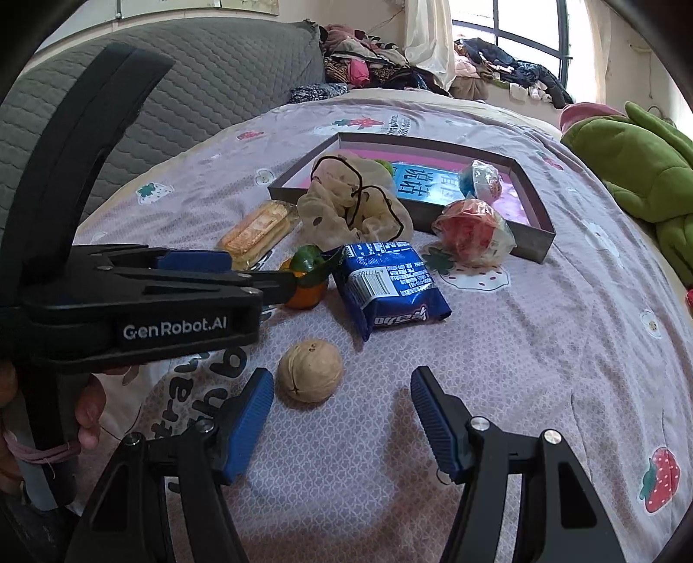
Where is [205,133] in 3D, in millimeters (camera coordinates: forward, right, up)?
(672, -464, 573)

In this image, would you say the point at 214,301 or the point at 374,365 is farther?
the point at 374,365

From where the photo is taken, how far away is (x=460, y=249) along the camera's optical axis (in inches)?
7.09

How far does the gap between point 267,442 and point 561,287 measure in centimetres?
25.3

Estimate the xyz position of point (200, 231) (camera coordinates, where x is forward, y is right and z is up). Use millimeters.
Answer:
(257, -159, 80)

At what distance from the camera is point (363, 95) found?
1023mm

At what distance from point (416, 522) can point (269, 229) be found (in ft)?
0.779

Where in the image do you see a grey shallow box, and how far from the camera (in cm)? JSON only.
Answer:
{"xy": [537, 242], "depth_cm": 19.6}

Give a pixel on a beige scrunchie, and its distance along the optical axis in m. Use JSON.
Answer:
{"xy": [346, 208], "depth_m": 0.214}

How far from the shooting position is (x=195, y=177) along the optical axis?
37.9cm

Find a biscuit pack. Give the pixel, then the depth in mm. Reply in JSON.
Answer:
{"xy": [257, 231], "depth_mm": 221}

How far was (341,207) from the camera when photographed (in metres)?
0.210

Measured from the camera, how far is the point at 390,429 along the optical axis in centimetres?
11.7

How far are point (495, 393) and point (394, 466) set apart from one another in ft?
0.224

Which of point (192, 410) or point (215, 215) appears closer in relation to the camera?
point (192, 410)

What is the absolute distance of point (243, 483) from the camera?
10.3cm

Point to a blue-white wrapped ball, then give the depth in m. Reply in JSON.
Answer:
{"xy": [481, 179], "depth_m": 0.228}

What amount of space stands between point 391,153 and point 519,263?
0.930 feet

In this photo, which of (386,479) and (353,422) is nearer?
(386,479)

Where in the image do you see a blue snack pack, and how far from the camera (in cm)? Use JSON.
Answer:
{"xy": [390, 285], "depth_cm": 15.2}

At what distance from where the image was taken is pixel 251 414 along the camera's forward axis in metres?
0.088

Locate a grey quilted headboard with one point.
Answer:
(208, 82)

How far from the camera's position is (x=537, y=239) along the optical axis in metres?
0.194
